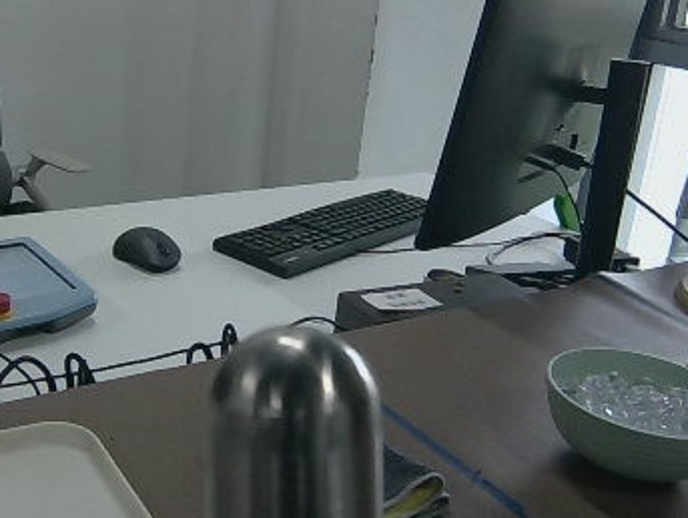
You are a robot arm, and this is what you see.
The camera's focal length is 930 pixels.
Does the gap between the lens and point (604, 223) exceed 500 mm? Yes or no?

yes

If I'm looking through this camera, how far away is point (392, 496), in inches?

The camera is 24.0 in from point (392, 496).

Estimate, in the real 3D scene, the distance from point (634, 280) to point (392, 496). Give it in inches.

They're about 23.9 in apart.

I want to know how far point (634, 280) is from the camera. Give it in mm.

1122 mm from the camera.

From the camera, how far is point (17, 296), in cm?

Roughly 105.7 cm.

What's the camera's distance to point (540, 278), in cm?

About 129.1 cm from the camera.

